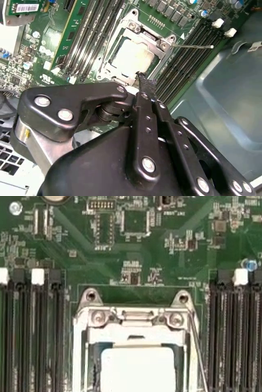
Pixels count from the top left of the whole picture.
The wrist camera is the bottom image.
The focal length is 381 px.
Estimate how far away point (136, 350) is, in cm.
22.1
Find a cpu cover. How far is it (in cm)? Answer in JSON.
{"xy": [136, 314], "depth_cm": 22.3}
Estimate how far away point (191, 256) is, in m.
0.230
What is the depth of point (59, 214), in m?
0.229
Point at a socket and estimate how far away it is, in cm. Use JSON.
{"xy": [197, 377], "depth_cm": 22.8}
